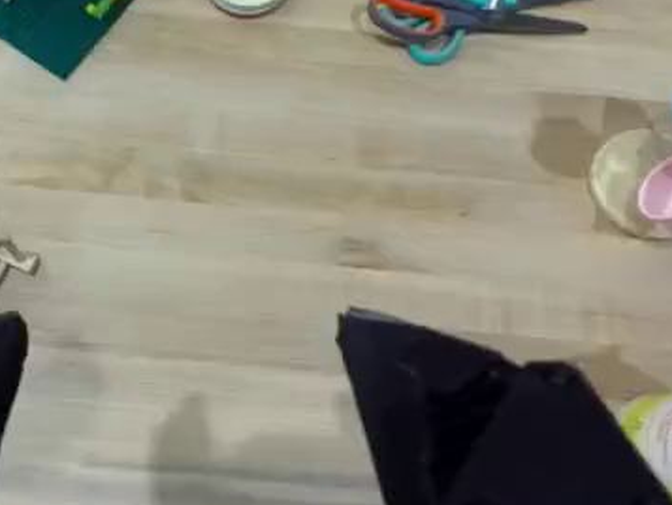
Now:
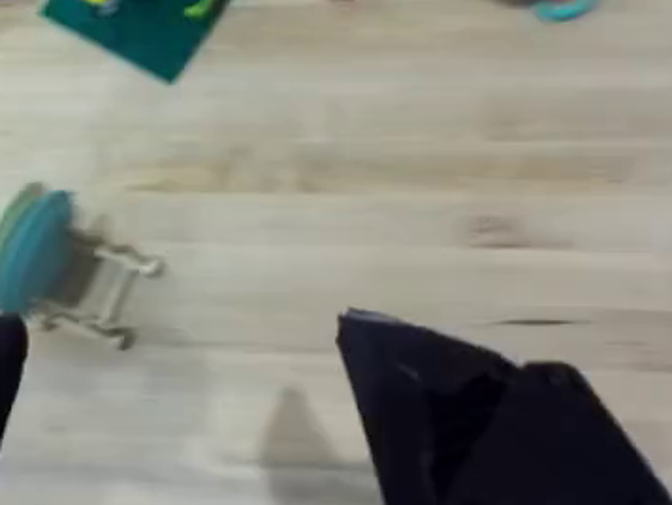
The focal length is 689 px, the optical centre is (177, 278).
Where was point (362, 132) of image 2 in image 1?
[246, 148]
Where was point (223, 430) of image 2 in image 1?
[93, 432]
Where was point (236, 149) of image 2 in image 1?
[124, 152]
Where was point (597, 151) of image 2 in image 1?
[452, 187]
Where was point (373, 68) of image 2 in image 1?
[261, 88]
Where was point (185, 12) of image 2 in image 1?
[85, 9]
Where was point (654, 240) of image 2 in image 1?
[494, 270]
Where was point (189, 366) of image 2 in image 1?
[63, 366]
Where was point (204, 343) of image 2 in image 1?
[80, 344]
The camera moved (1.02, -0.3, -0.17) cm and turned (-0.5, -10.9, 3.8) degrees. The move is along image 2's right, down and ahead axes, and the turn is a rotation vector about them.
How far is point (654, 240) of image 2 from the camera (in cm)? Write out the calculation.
Same point in image 1: (494, 270)
Lens distortion: small
With the camera's turn undone = (494, 270) rotated by (0.5, 10.9, -3.8) degrees = (669, 235)
Disparity in x = 669 - 654 = 15 px
Pixels from centre = 669 - 177 = 492 px
Depth = (focal length · move right - pixels from centre · move ahead) / disparity = (689 · 1.02 - 492 · (-0.17)) / 15 = (702.78 - (-83.64)) / 15 = 786.42 / 15 = 52.4 cm
